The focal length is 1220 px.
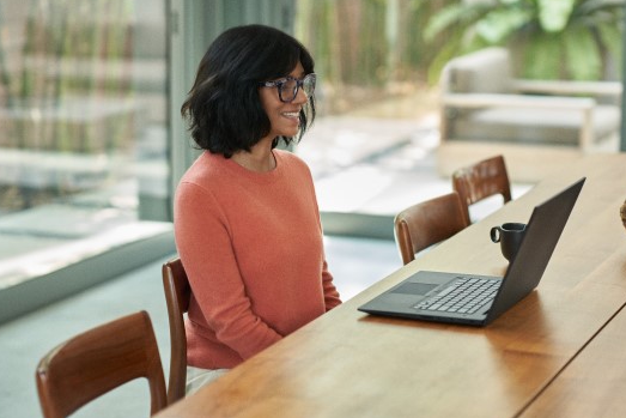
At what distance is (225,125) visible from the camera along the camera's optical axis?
260cm

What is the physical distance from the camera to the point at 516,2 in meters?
6.20

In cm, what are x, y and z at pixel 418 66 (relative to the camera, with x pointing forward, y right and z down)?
(649, 56, -76)

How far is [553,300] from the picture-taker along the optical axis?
2.41 m

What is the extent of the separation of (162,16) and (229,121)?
3.66m

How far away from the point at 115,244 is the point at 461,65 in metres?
2.05

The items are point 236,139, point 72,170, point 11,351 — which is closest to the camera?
point 236,139

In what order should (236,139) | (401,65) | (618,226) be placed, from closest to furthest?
(236,139), (618,226), (401,65)

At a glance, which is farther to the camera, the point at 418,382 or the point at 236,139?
the point at 236,139

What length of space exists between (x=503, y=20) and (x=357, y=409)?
473 cm

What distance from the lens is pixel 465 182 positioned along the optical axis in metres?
3.66

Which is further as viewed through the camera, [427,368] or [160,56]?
[160,56]

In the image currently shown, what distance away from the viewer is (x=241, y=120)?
259cm

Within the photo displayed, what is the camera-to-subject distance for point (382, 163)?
6.66 m

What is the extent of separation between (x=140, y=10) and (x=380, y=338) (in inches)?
162

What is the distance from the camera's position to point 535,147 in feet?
20.8

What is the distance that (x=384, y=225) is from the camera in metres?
6.52

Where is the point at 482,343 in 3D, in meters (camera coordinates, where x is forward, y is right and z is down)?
(2.09, 0.29, 0.23)

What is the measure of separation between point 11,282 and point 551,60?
291cm

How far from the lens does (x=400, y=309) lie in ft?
7.42

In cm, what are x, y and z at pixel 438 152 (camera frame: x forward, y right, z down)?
(653, 68, -30)

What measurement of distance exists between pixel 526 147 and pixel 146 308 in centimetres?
233

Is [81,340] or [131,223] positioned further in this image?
[131,223]
